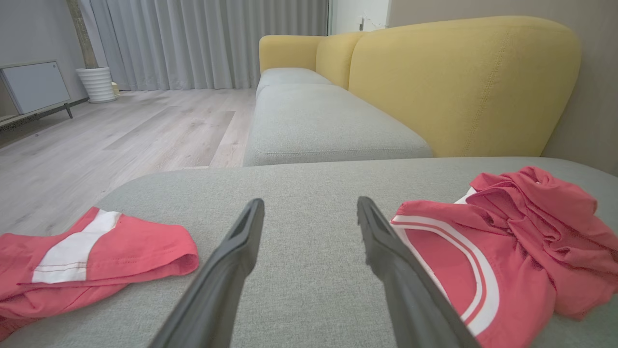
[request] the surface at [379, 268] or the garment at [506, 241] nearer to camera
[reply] the surface at [379, 268]
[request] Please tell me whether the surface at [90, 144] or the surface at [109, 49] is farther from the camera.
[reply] the surface at [109, 49]
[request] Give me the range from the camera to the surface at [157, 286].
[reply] 228 millimetres
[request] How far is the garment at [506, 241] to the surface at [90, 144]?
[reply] 2126 millimetres
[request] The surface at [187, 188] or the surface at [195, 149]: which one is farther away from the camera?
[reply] the surface at [195, 149]
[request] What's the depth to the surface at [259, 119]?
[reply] 856 millimetres
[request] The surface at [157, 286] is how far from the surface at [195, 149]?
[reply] 1413 millimetres
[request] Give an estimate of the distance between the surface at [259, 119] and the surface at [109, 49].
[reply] 3685 millimetres
